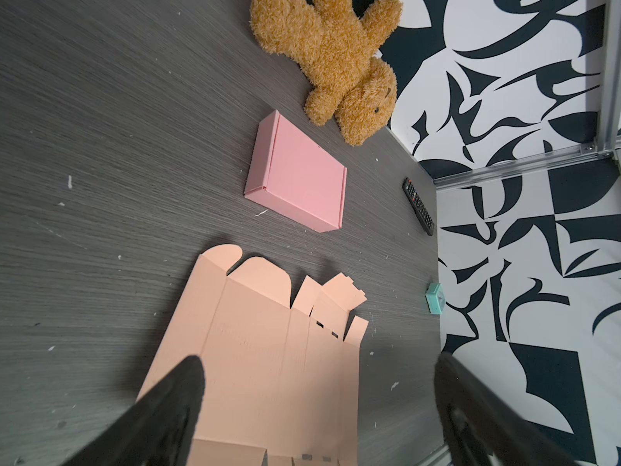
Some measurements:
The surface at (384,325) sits 54.6 cm from the camera.
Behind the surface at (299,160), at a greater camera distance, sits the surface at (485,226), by 46.6 cm.
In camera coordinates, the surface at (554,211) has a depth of 71.0 cm.
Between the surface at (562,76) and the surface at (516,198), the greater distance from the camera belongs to the surface at (516,198).
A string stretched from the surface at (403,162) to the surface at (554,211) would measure 44.3 cm.
